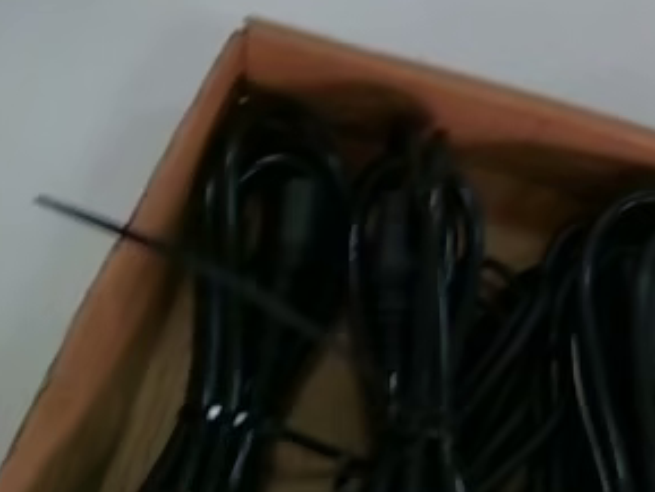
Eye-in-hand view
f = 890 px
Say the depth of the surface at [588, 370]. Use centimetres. 26.5 cm
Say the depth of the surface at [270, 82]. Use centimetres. 29.7 cm
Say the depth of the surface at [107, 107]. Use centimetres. 33.7 cm
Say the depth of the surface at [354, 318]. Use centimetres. 27.0 cm
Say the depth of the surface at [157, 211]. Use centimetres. 26.9 cm
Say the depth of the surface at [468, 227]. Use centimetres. 27.1 cm
